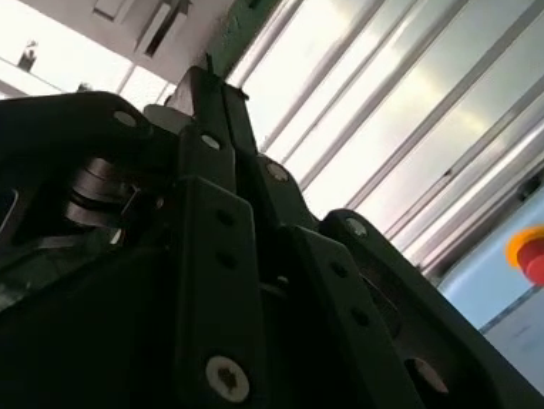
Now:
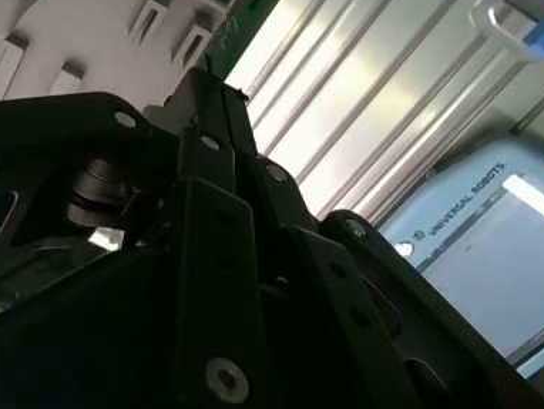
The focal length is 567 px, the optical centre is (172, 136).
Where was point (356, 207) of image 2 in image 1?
[520, 142]
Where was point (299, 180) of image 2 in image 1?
[448, 103]
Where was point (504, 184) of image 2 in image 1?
out of view
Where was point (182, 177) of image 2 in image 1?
on the gripper
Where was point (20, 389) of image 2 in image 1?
on the gripper
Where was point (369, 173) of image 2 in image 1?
out of view
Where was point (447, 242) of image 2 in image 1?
out of view
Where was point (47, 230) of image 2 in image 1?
on the gripper
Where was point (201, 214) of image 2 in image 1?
on the gripper
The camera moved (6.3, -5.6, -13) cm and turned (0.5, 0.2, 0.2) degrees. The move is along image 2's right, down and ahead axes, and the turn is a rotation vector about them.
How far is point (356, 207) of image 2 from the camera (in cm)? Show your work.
Match in image 1: (520, 142)
Lens distortion: small
Corrected for the turn = (520, 142) rotated by (-0.5, -0.2, -0.2) degrees = (517, 146)
Disparity in x = 517 - 356 = 161 px
Pixels from centre = 517 - 172 = 345 px
Depth = (focal length · move right - pixels from centre · move ahead) / disparity = (567 · 6.3 - 345 · (-13)) / 161 = (3572.1 - (-4485)) / 161 = 8057.1 / 161 = 50.0 cm
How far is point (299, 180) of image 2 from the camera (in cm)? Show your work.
Match in image 1: (448, 103)
Lens distortion: small
Corrected for the turn = (448, 103) rotated by (-0.5, -0.2, -0.2) degrees = (445, 107)
Disparity in x = 445 - 299 = 146 px
Pixels from centre = 445 - 172 = 273 px
Depth = (focal length · move right - pixels from centre · move ahead) / disparity = (567 · 6.3 - 273 · (-13)) / 146 = (3572.1 - (-3549)) / 146 = 7121.1 / 146 = 48.8 cm
